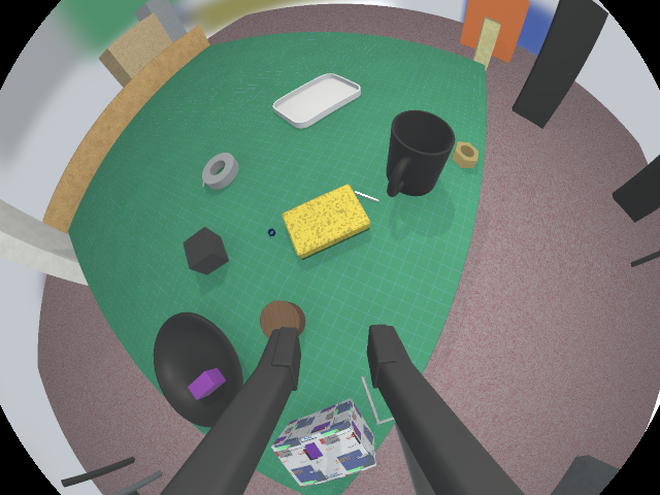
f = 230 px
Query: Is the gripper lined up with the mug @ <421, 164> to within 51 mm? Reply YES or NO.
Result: NO
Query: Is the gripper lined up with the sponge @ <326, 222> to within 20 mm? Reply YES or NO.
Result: YES
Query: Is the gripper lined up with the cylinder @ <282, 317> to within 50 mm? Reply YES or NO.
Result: NO
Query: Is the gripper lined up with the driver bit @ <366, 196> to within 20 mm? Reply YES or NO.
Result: NO
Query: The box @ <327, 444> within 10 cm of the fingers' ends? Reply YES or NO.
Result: NO
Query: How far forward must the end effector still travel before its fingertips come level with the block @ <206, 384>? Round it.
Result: 8 cm
